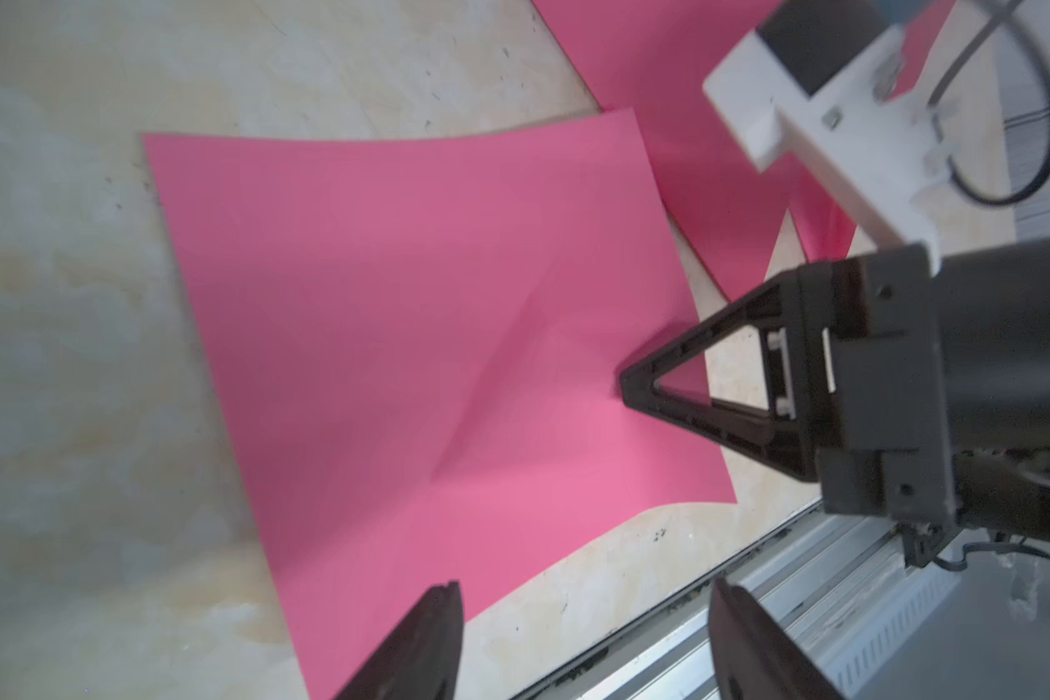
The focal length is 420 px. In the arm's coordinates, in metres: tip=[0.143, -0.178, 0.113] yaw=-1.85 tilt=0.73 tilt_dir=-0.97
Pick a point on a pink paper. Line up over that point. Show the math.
Pink paper: pixel (428, 292)
Spot straight below the gripper: (456, 492)
Error right in the picture ≈ -0.013 m
Error up in the picture ≈ 0.079 m
Picture right, in the arm's axes = (cos(yaw), sin(yaw)) = (cos(-1.85), sin(-1.85)) = (-0.276, -0.961)
Picture up, in the arm's axes = (-sin(yaw), cos(yaw)) = (0.961, -0.276)
Move = error right * picture right + error up * picture up = -0.013 * (-0.276, -0.961) + 0.079 * (0.961, -0.276) = (0.080, -0.009) m
Target = tip + move = (0.143, -0.178) + (0.080, -0.009) = (0.223, -0.187) m
Distance to move = sqrt(0.080^2 + (-0.009)^2) = 0.081 m
Lined up already (within 0.02 m)? 0.081 >= 0.02, so no
